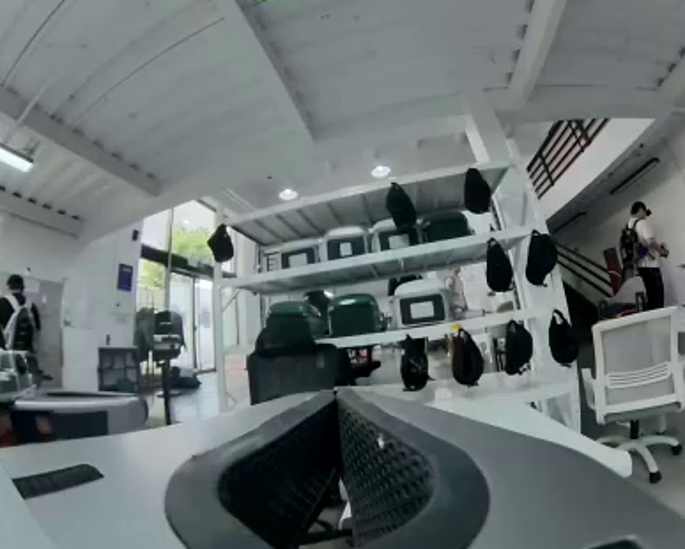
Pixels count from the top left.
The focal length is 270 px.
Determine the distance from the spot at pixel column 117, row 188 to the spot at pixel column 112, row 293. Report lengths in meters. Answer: 1.92 m
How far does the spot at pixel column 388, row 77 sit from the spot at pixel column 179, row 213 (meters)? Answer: 5.15 m
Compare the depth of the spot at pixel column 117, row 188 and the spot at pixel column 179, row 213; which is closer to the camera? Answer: The spot at pixel column 117, row 188
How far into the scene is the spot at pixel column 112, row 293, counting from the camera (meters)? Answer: 3.55 m
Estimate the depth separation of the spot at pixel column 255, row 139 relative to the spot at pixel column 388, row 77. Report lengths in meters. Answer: 0.48 m
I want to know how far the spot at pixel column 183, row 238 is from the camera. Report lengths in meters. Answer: 5.17 m
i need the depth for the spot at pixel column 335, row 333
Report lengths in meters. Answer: 1.50 m
